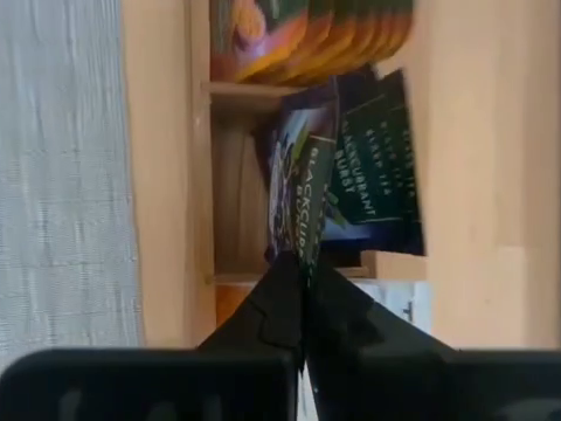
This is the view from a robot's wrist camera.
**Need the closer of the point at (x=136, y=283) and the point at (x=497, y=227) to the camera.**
The point at (x=136, y=283).

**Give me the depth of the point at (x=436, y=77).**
Approx. 23.6cm.

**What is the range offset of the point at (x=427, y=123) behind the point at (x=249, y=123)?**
Approx. 5.7cm.

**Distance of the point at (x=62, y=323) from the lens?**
Approx. 17.3cm.

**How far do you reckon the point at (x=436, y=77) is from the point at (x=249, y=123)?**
Approx. 13.0cm.

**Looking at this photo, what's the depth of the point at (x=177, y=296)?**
Approx. 18.9cm.

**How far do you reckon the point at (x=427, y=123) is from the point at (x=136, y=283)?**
Approx. 18.8cm.

